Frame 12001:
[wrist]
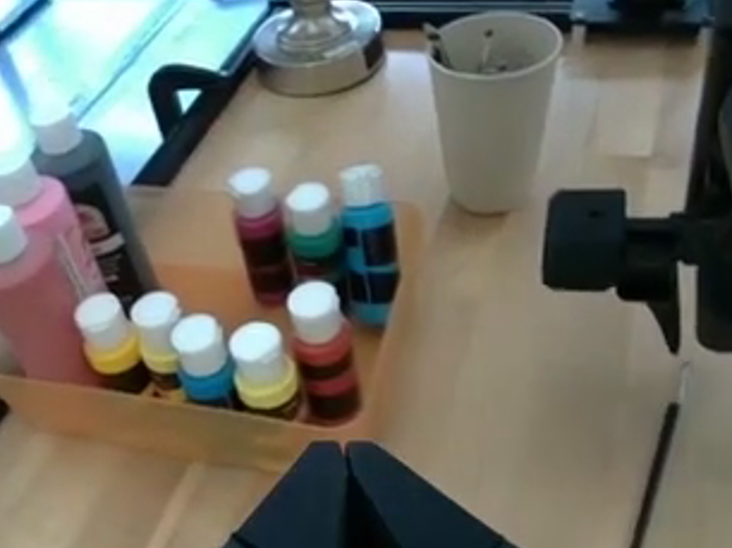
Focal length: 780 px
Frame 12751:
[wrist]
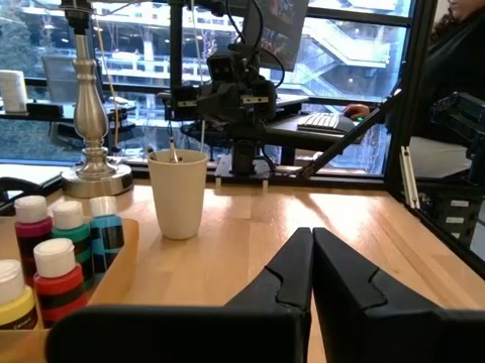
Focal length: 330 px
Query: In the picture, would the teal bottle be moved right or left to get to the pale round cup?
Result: right
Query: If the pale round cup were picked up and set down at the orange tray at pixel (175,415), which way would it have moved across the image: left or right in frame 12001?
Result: left
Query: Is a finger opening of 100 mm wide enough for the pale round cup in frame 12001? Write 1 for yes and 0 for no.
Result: 1
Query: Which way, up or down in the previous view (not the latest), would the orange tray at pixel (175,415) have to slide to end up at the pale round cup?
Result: up
